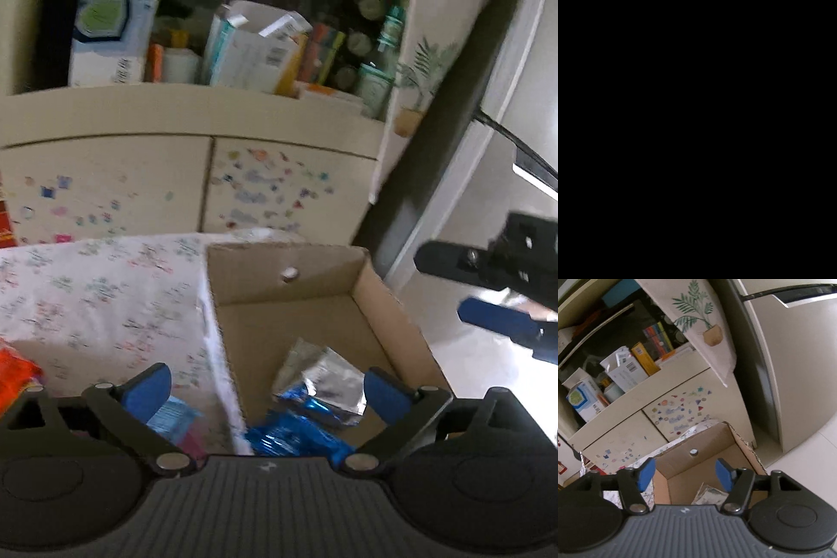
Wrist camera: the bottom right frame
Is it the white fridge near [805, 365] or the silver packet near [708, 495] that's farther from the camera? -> The white fridge.
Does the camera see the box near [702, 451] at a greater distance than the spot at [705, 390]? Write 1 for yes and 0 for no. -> 0
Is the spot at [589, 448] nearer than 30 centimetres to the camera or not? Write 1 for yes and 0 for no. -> 0
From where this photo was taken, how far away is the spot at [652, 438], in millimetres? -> 462 millimetres.
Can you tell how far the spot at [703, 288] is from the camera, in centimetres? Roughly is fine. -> 28 centimetres.
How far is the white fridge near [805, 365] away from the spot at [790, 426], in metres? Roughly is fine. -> 0.21 metres.
